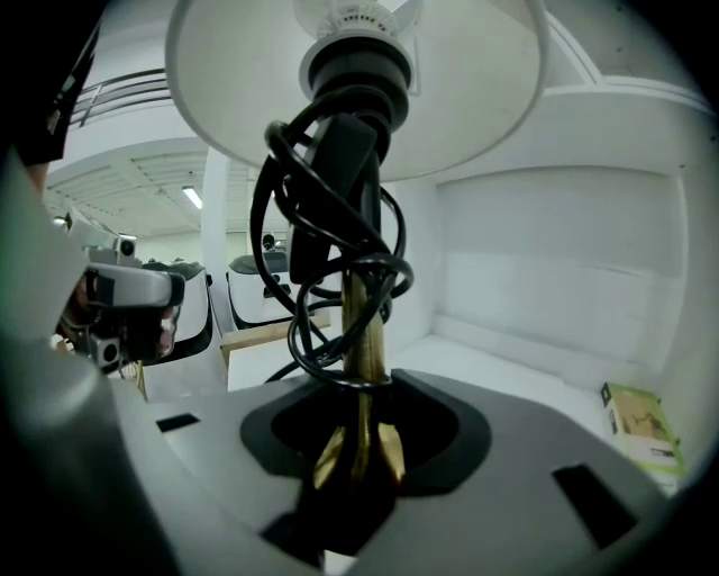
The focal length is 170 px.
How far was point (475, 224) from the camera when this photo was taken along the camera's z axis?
0.398 meters

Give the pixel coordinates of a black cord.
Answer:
(326, 258)

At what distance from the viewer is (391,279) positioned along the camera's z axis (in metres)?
0.089

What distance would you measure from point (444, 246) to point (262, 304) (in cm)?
96.8

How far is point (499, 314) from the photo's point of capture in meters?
0.373

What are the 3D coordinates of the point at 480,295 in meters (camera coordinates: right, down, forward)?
(0.327, 0.028, 0.415)

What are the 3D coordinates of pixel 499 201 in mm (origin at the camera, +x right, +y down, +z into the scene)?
(348, -211, 335)

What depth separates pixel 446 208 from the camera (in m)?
0.457

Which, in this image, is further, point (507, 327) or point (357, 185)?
point (507, 327)

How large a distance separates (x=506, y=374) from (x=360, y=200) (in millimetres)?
466

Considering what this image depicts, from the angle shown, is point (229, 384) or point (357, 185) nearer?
point (357, 185)

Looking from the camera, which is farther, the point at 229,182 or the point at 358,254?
the point at 229,182

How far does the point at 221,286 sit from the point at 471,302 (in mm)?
1828

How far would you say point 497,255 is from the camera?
367mm

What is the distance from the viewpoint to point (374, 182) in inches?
3.45

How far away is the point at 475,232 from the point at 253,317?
110.2cm

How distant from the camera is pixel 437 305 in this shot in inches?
20.62

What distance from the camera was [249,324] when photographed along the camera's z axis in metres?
0.868
